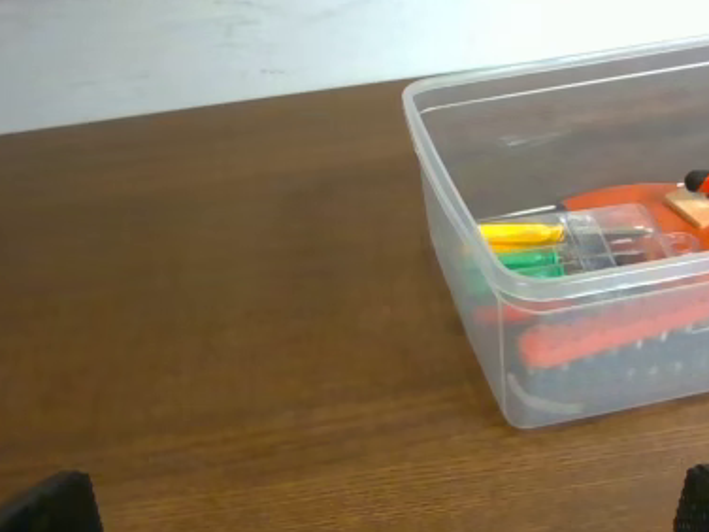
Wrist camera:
How much more forward travel do the fingers need to be level with the container at pixel (x=630, y=336)? A rough figure will do.
13 cm
Relative to the gripper, how far over to the left or right is the container at pixel (x=630, y=336)? A rough figure will do.
9 cm to the right
